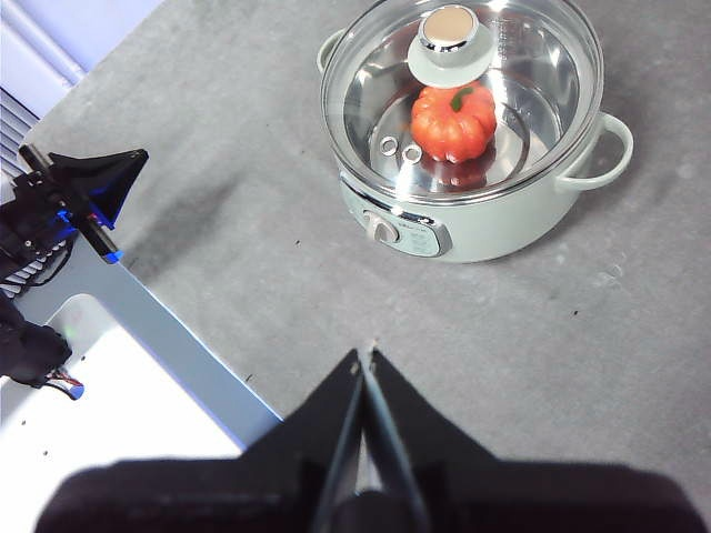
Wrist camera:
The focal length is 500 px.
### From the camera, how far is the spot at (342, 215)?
57.0 cm

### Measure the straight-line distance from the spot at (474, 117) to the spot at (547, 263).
16.0 cm

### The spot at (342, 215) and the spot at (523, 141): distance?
20.9 cm

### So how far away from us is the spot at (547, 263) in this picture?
49.5 cm

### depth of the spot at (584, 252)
49.1 cm

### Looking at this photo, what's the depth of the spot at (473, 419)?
45.5 cm

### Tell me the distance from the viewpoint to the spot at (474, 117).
45.9 cm

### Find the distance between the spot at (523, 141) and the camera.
52.0 cm

